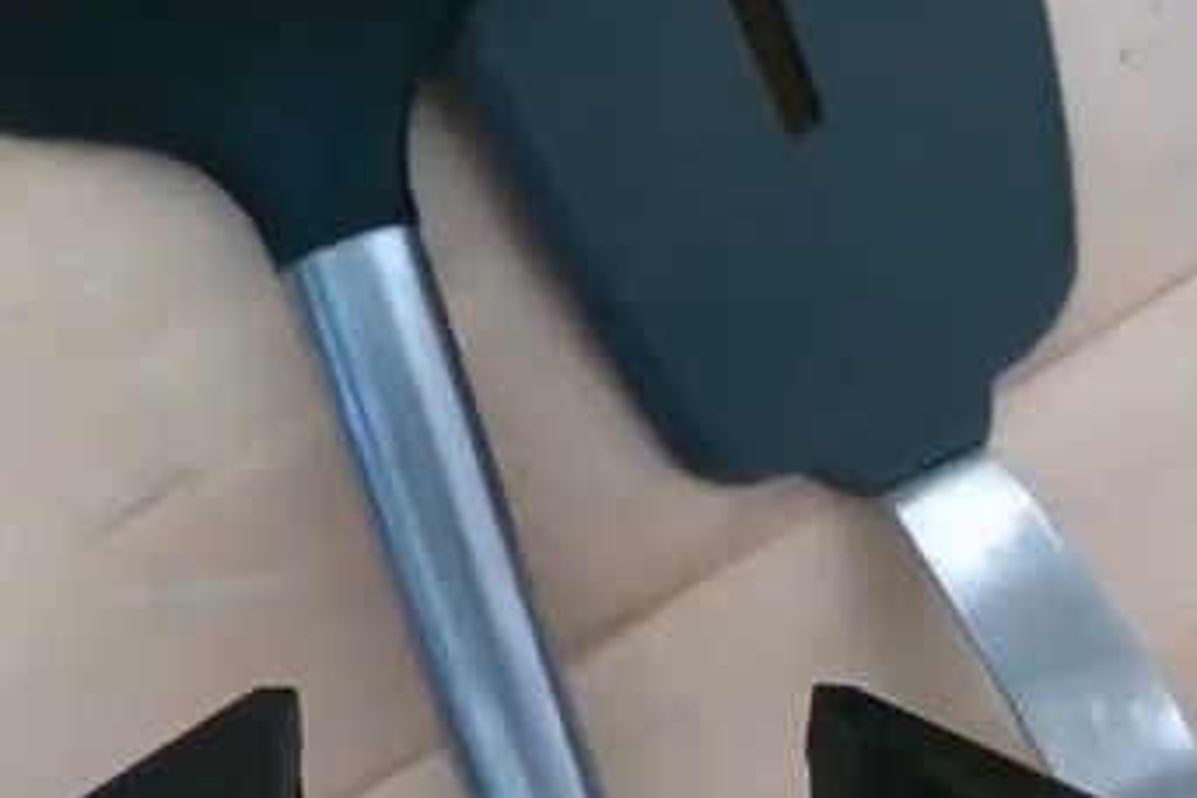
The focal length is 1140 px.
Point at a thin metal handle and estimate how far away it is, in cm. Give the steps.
Position in the image: (358, 281)
Edges: (424, 661), (534, 623)
Size in pixels = sqrt((534 - 424)^2 + (661 - 623)^2) = 116 px
Physical size ≈ 1.6 cm
Depth = focal length * physical size / size in pixels = 1140 * 1.6 / 116 = 15.7 cm
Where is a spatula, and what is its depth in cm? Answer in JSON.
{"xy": [218, 36], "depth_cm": 14.6}
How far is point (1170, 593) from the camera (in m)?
0.174
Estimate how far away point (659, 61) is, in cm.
15.0
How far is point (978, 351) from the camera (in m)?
0.157
